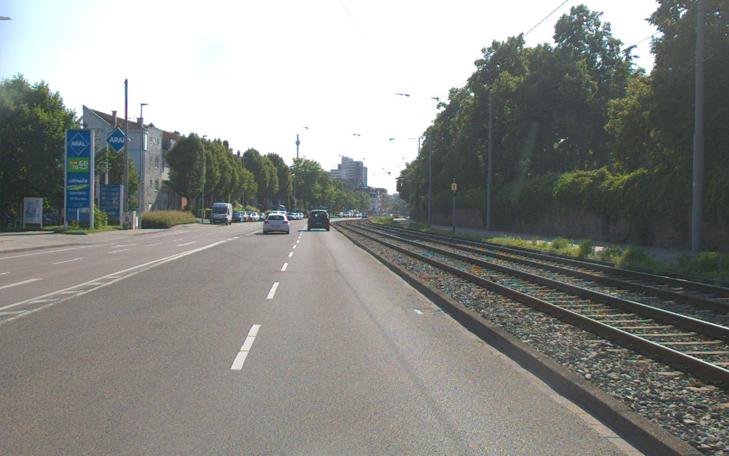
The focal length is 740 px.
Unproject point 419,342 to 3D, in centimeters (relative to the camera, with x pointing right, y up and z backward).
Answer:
(66, -132, -903)

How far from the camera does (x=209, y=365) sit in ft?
23.9

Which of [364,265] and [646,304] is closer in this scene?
[646,304]

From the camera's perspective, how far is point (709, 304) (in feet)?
42.8

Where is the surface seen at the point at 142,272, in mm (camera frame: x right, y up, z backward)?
(-5482, -1050, -18220)

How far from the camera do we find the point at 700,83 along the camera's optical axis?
1067 inches

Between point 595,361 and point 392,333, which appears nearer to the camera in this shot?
point 595,361

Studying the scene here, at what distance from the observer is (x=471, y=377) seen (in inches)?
282

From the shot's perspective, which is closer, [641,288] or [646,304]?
[646,304]

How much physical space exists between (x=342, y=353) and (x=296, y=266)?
1264 centimetres

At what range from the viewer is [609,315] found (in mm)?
11841

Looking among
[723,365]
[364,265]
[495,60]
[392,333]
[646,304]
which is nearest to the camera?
[723,365]

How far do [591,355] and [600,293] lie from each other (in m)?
6.32

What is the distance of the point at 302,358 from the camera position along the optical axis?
25.4 ft

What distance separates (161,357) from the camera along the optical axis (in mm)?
7810

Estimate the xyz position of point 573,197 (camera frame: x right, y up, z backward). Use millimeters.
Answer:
(11317, 1571, -40266)

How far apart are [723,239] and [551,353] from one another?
71.1 ft

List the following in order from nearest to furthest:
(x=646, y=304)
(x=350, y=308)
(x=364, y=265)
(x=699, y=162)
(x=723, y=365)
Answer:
1. (x=723, y=365)
2. (x=350, y=308)
3. (x=646, y=304)
4. (x=364, y=265)
5. (x=699, y=162)

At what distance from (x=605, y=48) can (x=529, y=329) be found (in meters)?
59.1

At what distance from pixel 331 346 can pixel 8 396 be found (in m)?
3.53

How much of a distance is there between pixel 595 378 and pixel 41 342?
6076mm

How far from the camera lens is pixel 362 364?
7545 millimetres

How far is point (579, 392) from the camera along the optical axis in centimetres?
652
